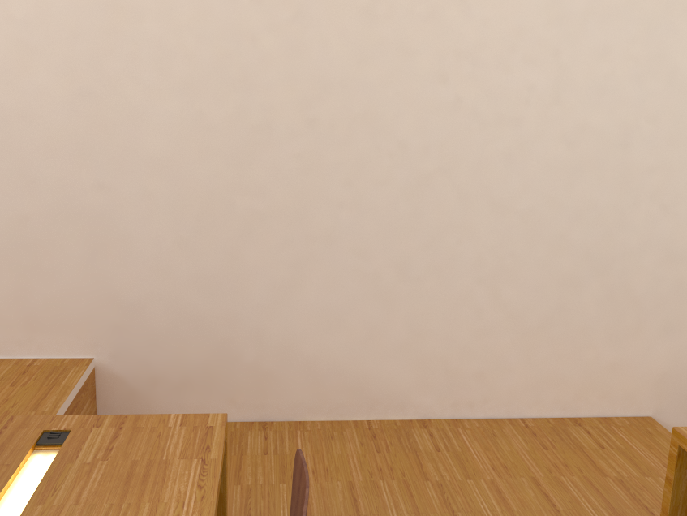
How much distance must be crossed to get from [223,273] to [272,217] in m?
0.40

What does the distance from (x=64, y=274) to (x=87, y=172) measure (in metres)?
0.54

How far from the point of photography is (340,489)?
3284mm

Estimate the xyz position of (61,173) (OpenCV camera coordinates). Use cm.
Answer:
(-141, -42, 359)

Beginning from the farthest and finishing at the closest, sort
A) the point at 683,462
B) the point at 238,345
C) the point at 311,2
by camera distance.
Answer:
1. the point at 238,345
2. the point at 311,2
3. the point at 683,462

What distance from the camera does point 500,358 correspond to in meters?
4.04

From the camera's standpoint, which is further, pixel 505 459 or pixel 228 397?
pixel 228 397

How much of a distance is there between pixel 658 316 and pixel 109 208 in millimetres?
3067

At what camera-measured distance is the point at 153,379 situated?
3.86 metres

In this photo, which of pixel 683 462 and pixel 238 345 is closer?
pixel 683 462

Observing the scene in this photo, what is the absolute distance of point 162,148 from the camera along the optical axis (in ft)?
11.9

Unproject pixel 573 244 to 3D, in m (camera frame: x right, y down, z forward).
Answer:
(1.26, -0.07, 3.95)

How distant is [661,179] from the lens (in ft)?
12.9

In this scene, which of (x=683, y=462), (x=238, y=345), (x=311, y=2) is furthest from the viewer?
(x=238, y=345)

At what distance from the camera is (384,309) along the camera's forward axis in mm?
3914

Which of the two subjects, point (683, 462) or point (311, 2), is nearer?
point (683, 462)

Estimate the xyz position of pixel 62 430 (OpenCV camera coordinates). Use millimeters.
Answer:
(-961, 589, 2446)

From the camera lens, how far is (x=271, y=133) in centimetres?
366

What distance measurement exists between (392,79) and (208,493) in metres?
2.34

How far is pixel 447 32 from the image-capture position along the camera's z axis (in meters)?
3.65

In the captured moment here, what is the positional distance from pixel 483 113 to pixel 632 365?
1706 millimetres

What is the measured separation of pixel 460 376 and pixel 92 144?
7.61 ft

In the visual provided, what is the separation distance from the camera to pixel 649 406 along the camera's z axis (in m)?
4.21
